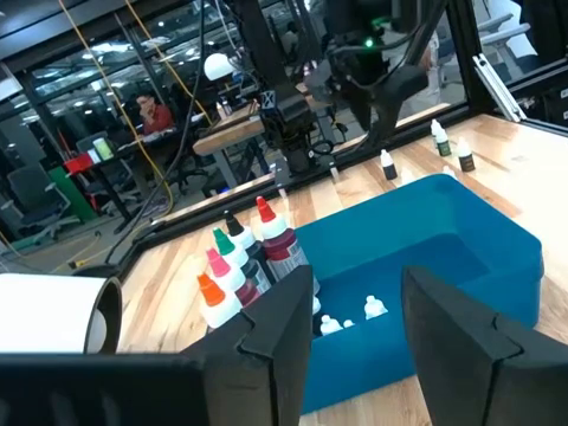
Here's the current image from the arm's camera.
quick q: the spot at (108, 111) under 8 metres from the cam? -> yes
1 metre: is the spot at (407, 144) farther than that from the camera? -> no
Depth estimate for the spot at (121, 99), please. Answer in meters. No need to be exact. Leave out the unit. -> 3.6
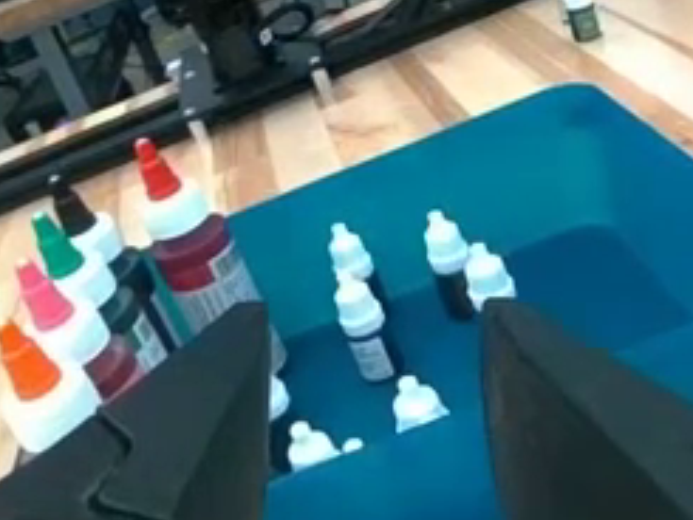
quick q: the spot at (499, 430) under 0.2 metres from the cam? -> yes
0.28 metres: is the spot at (309, 207) farther than that from the camera? -> yes
Depth estimate for the spot at (97, 354), please. Answer in meters. No need to be exact. Leave out the unit. -> 0.3
